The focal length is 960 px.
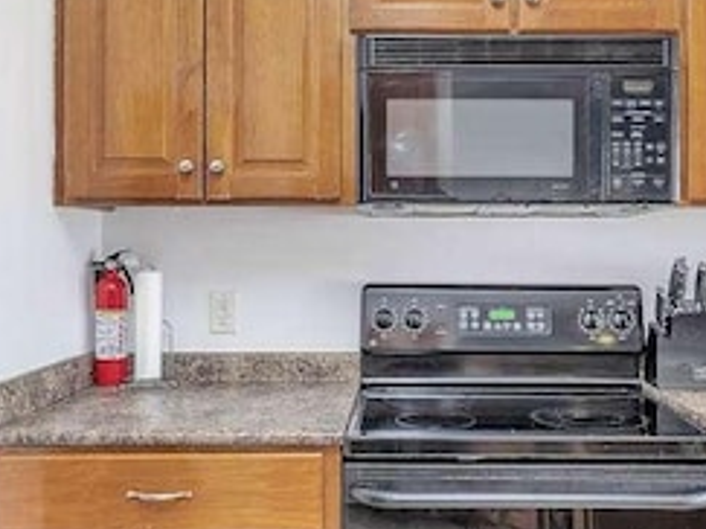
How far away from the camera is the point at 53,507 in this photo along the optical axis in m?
1.82

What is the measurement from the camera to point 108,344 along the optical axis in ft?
7.88

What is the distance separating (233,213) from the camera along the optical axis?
2.53 meters

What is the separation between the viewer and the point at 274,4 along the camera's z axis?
2200 mm

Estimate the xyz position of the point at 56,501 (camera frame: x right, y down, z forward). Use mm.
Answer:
(-550, 443, 1816)

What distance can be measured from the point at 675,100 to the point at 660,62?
0.09 m

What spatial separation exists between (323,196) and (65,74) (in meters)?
0.64

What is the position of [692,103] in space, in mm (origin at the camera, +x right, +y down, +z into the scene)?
(765, -361, 2139)

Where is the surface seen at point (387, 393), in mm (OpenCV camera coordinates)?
(90, 323, 2392)

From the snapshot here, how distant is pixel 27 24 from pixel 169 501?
3.41ft

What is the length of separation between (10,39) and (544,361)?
1.42 metres

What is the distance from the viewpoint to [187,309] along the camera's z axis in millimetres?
2530

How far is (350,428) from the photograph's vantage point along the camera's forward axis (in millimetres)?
1896

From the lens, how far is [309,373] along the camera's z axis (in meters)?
2.50

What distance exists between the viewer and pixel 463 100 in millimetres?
2135

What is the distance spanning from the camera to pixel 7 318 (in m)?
1.93

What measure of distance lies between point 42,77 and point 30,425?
2.54ft
